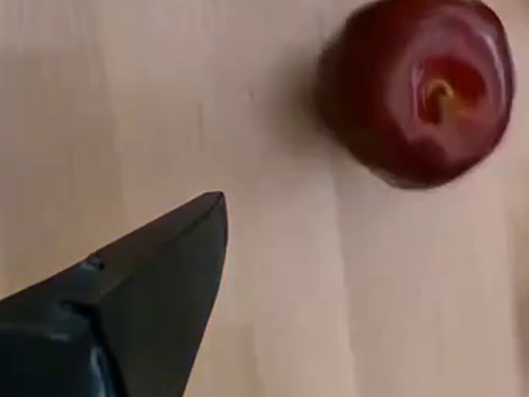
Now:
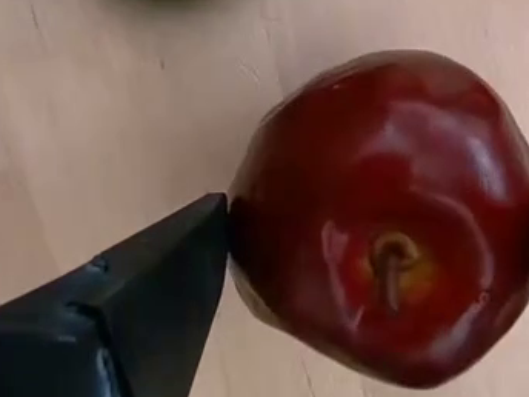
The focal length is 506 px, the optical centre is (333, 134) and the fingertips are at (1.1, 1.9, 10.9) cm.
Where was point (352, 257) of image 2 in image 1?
[421, 88]
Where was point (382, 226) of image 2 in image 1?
[434, 74]
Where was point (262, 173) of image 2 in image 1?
[350, 44]
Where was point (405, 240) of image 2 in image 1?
[446, 85]
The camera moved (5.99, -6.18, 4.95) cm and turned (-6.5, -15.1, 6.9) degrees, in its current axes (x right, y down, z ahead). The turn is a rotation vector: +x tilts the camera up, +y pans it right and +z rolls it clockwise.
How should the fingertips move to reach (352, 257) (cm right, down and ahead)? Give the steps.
In image 1: (421, 88)
Lens distortion: small
Without the rotation = (421, 88) rotated by (6.5, 15.1, -6.9) degrees = (561, 2)
Disparity in y = 2 - 257 = -255 px
Pixels from centre = 2 - 134 = -132 px
Depth = (focal length * move down - pixels from centre * move ahead) / disparity = (506 * (-6.18) - (-132) * 4.95) / (-255) = (-3127.08 - (-653.4)) / (-255) = -2473.68 / (-255) = 9.7 cm
Right of the camera = (x - centre x) * depth / focal length = (352 - 333) * 9.7 / 506 = 0.4 cm
Down from the camera = (y - centre y) * depth / focal length = (257 - 134) * 9.7 / 506 = 2.4 cm
Offset = (right, down, depth) - fingertips = (0.4, 2.4, 9.7) - (1.1, 1.9, 10.9) = (-0.7, 0.5, -1.2) cm
Would closing now pinch that exact spot? yes
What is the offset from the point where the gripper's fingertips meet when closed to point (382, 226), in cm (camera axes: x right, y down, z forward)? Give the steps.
In image 1: (434, 74)
Lens distortion: small
Without the rotation = (434, 74) rotated by (6.5, 15.1, -6.9) degrees = (575, -16)
Disparity in y = -16 - 226 = -242 px
Pixels from centre = -16 - 134 = -150 px
Depth = (focal length * move down - pixels from centre * move ahead) / disparity = (506 * (-6.18) - (-150) * 4.95) / (-242) = (-3127.08 - (-742.5)) / (-242) = -2384.58 / (-242) = 9.9 cm
Right of the camera = (x - centre x) * depth / focal length = (382 - 333) * 9.9 / 506 = 1.0 cm
Down from the camera = (y - centre y) * depth / focal length = (226 - 134) * 9.9 / 506 = 1.8 cm
Offset = (right, down, depth) - fingertips = (1.0, 1.8, 9.9) - (1.1, 1.9, 10.9) = (-0.1, -0.1, -1.0) cm
Would closing now pinch that exact spot? yes
